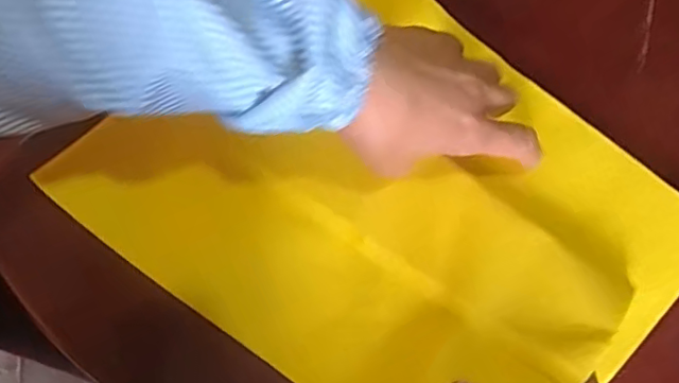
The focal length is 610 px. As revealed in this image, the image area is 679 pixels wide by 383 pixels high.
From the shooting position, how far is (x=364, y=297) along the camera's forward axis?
1.300 feet

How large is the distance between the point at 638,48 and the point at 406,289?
10.63 inches

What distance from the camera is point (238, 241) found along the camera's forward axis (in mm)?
415

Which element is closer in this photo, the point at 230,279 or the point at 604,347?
the point at 604,347

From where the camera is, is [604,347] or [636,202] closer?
[604,347]

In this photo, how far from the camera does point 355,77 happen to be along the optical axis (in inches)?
11.32

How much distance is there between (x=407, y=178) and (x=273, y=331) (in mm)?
136

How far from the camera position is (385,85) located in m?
0.311

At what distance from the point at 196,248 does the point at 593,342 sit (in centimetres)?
26.1

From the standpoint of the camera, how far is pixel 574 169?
41.7 cm

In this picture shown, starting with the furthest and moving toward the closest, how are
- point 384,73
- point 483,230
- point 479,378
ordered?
point 483,230, point 479,378, point 384,73

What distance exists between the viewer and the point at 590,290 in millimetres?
378

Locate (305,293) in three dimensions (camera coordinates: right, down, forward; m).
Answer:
(-0.023, 0.068, 0.403)

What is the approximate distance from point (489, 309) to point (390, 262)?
7.0 cm

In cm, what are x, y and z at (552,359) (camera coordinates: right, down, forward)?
(12.8, 10.1, 35.9)

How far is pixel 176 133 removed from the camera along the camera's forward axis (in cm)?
42.9

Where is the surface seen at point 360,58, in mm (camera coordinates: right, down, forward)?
(9, -60, 289)

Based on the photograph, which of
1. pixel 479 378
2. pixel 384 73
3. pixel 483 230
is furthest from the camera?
pixel 483 230

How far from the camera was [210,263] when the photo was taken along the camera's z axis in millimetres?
411

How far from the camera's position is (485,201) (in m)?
0.404

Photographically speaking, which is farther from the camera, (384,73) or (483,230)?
(483,230)

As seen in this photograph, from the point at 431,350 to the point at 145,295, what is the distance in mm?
206

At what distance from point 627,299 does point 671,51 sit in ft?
0.700
